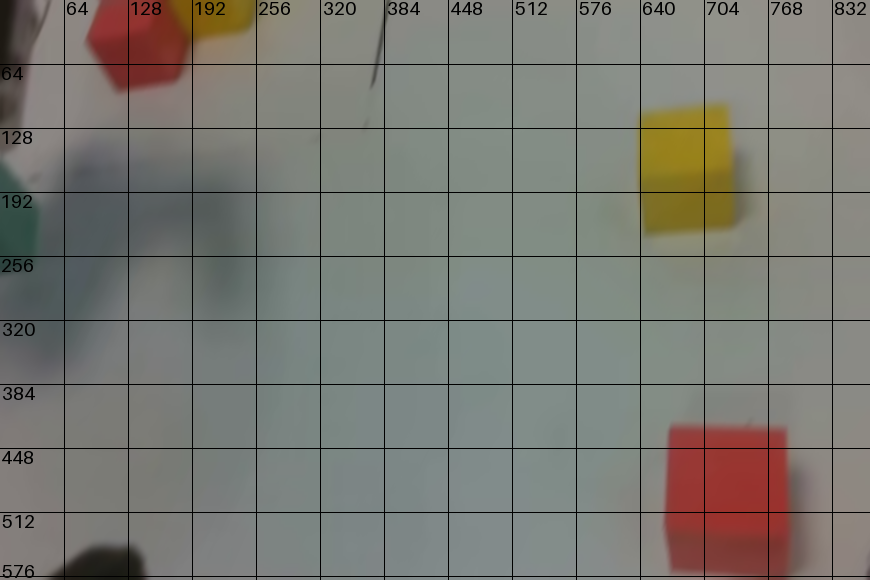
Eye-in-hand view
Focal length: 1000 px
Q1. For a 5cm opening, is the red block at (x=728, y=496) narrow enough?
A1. yes

